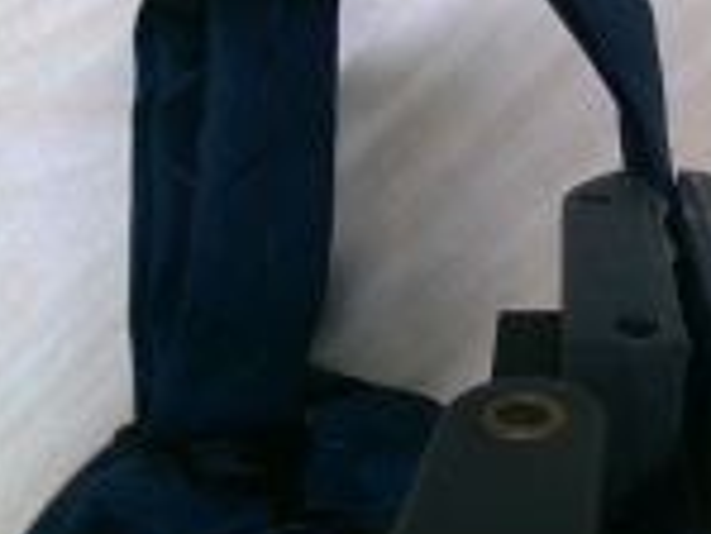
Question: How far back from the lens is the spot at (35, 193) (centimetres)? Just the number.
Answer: 17.1

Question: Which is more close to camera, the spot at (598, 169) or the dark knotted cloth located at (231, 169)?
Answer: dark knotted cloth located at (231, 169)

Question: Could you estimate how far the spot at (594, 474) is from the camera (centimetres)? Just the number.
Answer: 6.9

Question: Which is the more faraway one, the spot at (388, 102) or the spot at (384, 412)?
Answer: spot at (388, 102)

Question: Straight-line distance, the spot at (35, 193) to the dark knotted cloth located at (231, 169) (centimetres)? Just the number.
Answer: 5.4

